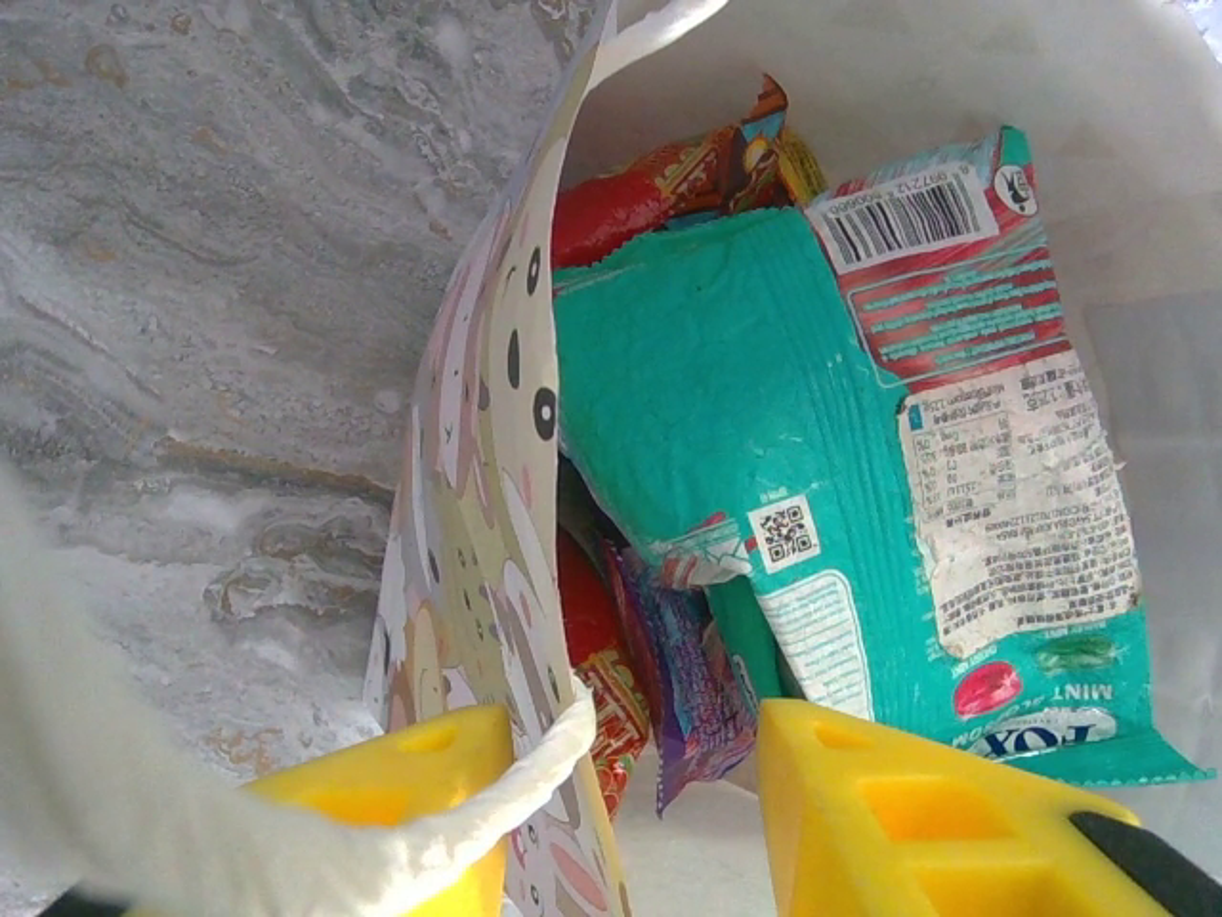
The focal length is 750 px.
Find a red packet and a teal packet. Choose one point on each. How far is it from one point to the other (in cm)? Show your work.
Red packet: pixel (650, 191), depth: about 17.8 cm
Teal packet: pixel (860, 440), depth: about 14.4 cm
Gap in the image plane: about 7.1 cm
Depth gap = 17.8 - 14.4 = 3.4 cm
Total distance = sqrt(gap in the image plane^2 + depth gap^2) = sqrt(7.1^2 + 3.4^2) = 7.9 cm
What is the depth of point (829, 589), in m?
0.143
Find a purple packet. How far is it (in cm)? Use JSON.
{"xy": [678, 669], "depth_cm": 18.9}
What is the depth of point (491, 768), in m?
0.081
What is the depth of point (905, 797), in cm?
7.0
